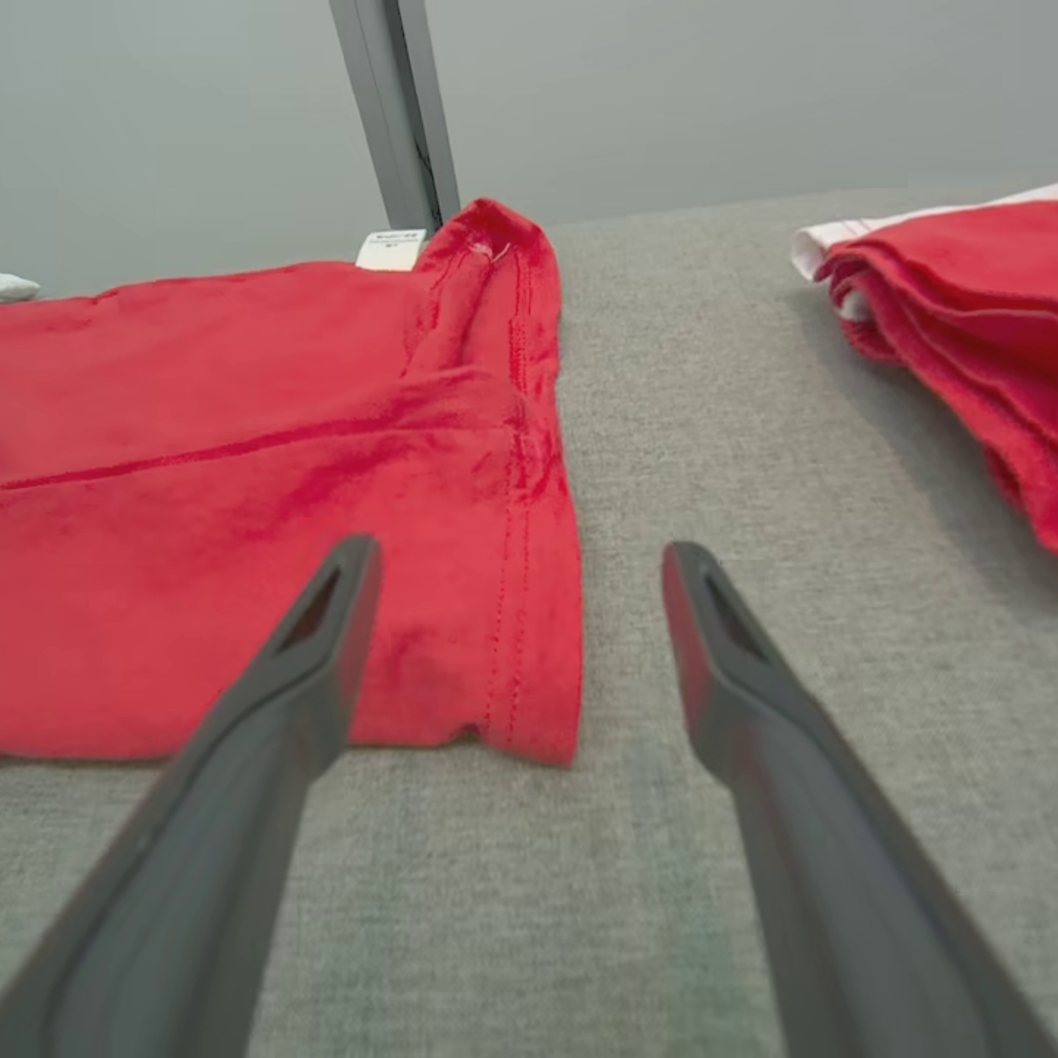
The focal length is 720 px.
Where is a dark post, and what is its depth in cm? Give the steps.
Pixel: (393, 105)
Endpoints: (362, 120), (441, 105)
Apparent span = √((441 − 362)² + (120 − 105)²) = 80 px
Real span ≈ 6.3 cm
Distance = focal length × real span / apparent span = 720 × 6.3 / 80 = 56.7 cm
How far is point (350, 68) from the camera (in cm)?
52.5
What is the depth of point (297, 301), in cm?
28.4
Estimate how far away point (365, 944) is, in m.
0.123
